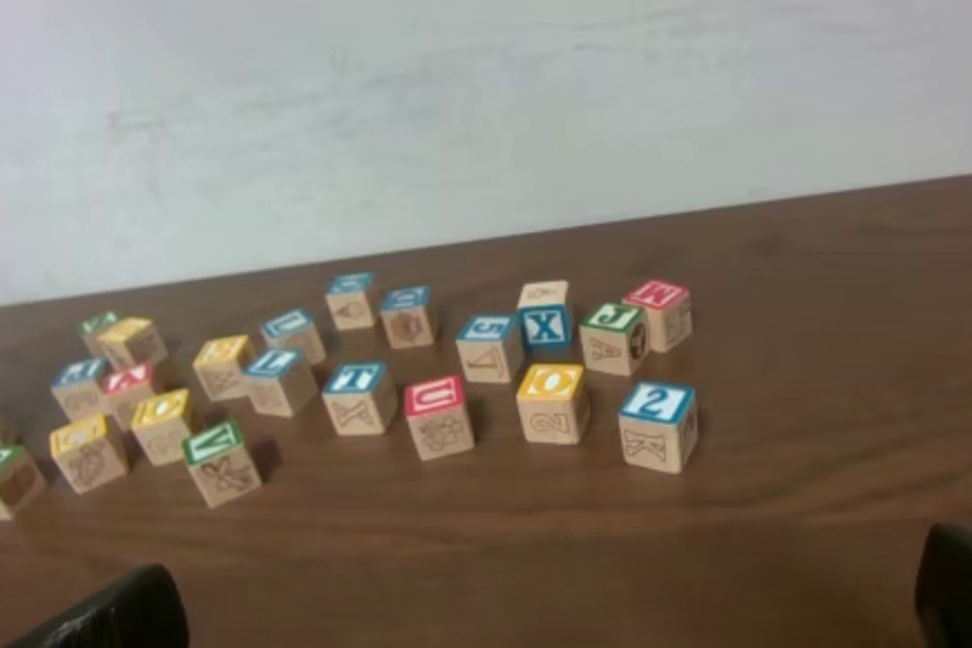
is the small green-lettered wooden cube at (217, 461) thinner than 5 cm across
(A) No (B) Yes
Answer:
B
